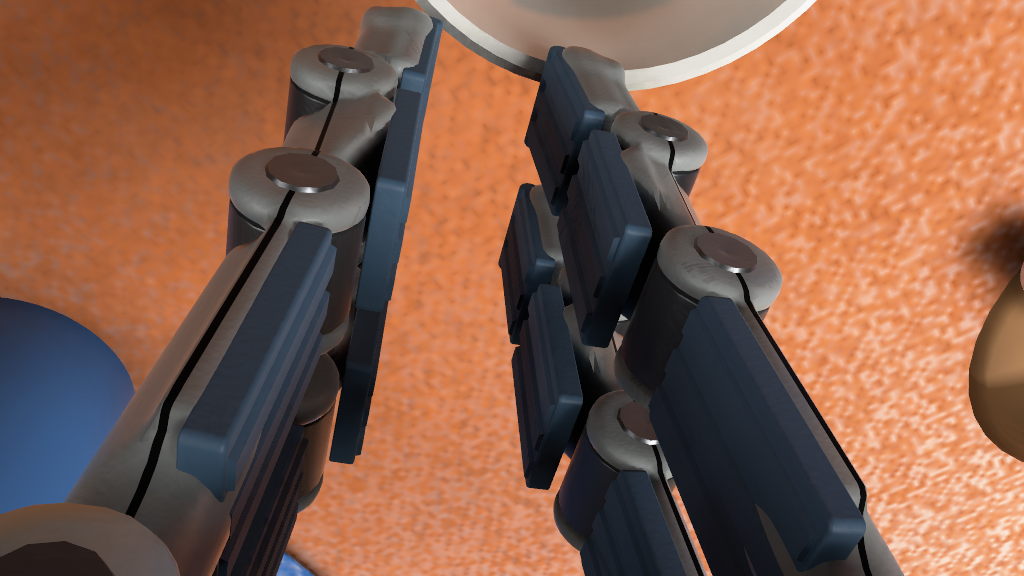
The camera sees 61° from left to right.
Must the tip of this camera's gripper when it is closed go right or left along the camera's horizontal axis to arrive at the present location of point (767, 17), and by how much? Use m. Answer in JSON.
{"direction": "right", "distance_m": 0.052}

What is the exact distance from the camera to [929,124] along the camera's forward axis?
0.259 m

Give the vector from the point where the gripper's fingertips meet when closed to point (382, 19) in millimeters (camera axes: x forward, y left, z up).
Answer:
(-9, 14, 29)

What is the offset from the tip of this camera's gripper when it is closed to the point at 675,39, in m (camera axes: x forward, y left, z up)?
(0.015, -0.038, 0.032)

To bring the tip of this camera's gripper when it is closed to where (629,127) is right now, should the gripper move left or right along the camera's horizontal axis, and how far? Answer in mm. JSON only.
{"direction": "right", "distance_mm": 24}

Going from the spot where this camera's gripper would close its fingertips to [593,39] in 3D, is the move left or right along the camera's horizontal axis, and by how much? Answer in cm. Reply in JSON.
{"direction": "right", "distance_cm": 2.3}

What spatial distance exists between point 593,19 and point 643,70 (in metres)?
0.027

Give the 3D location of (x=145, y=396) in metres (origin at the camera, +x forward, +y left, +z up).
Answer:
(0.070, 0.030, -0.009)

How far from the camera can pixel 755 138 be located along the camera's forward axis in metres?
0.257

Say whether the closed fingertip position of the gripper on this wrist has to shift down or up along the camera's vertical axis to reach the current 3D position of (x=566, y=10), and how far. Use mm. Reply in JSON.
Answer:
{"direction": "up", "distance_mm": 43}

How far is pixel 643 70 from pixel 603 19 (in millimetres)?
27

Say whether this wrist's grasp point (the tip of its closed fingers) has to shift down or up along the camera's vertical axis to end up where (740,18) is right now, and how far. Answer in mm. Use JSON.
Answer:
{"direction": "up", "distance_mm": 34}

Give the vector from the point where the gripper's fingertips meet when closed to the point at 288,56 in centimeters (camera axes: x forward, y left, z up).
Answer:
(8.6, 5.3, 4.8)

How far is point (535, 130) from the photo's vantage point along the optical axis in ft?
0.507

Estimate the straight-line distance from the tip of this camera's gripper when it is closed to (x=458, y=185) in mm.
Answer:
113

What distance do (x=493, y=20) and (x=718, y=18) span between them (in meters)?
0.042

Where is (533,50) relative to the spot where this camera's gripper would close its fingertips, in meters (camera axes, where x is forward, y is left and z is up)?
(0.009, -0.011, 0.028)

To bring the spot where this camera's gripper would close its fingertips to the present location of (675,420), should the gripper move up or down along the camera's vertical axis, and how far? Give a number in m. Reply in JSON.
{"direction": "down", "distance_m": 0.030}

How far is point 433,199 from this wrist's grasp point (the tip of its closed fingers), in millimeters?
115

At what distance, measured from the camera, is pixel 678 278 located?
0.098m
